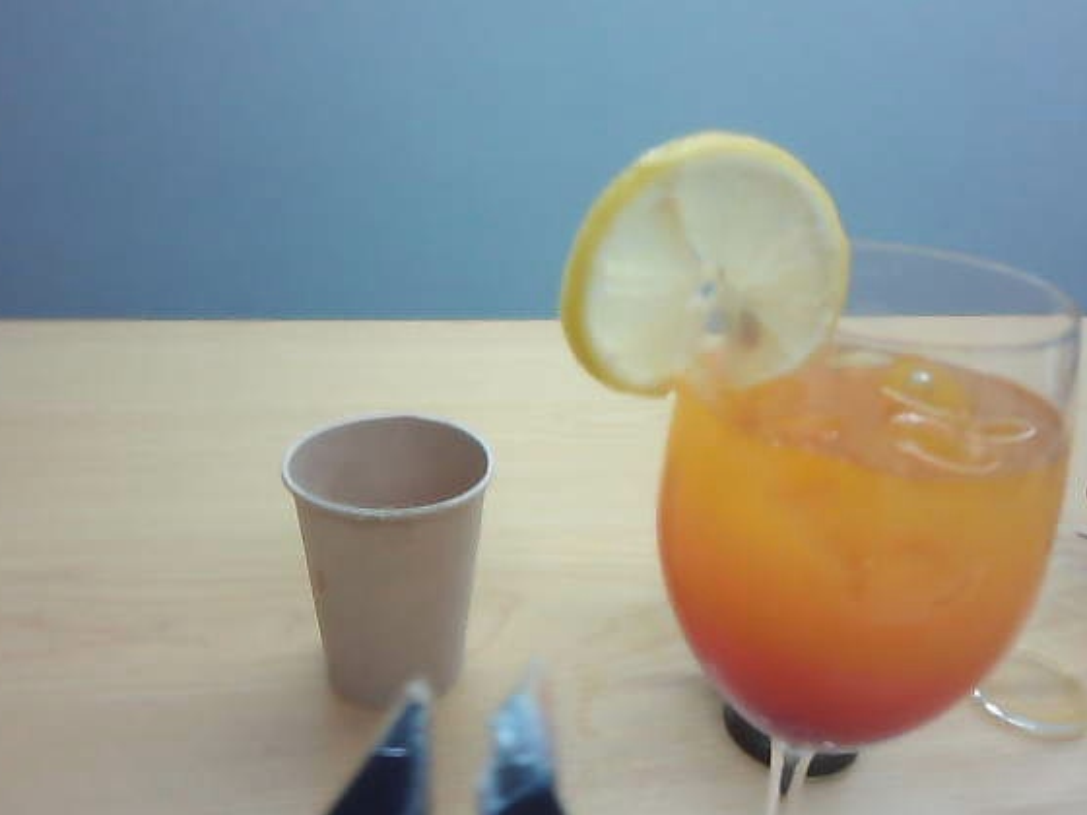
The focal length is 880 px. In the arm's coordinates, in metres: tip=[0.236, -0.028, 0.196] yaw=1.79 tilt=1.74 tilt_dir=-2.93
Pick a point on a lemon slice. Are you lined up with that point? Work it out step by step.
Lemon slice: pixel (713, 247)
Going straight down, the gripper lands: below the picture
Error right in the picture ~ 0.041 m
Error up in the picture ~ 0.093 m
Picture right, in the arm's axes = (cos(yaw), sin(yaw)) = (cos(1.79), sin(1.79)) = (-0.217, 0.976)
Picture up, in the arm's axes = (-sin(yaw), cos(yaw)) = (-0.976, -0.217)
Move = error right * picture right + error up * picture up = 0.041 * (-0.217, 0.976) + 0.093 * (-0.976, -0.217) = (-0.100, 0.020) m
Goal = tip + move = (0.236, -0.028) + (-0.100, 0.020) = (0.136, -0.008) m
Distance to move = sqrt((-0.100)**2 + 0.020**2) = 0.102 m
Lined up (within 0.02 m)? 0.102 >= 0.02, so no
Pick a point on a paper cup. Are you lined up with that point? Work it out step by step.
Paper cup: pixel (389, 489)
Going straight down, the gripper lands: below the picture
Error right in the picture ~ -0.055 m
Error up in the picture ~ 0.244 m
Picture right, in the arm's axes = (cos(yaw), sin(yaw)) = (cos(1.79), sin(1.79)) = (-0.217, 0.976)
Picture up, in the arm's axes = (-sin(yaw), cos(yaw)) = (-0.976, -0.217)
Move = error right * picture right + error up * picture up = -0.055 * (-0.217, 0.976) + 0.244 * (-0.976, -0.217) = (-0.226, -0.107) m
Goal = tip + move = (0.236, -0.028) + (-0.226, -0.107) = (0.010, -0.135) m
Distance to move = sqrt((-0.226)**2 + (-0.107)**2) = 0.250 m
Lined up (within 0.02 m)? 0.250 >= 0.02, so no
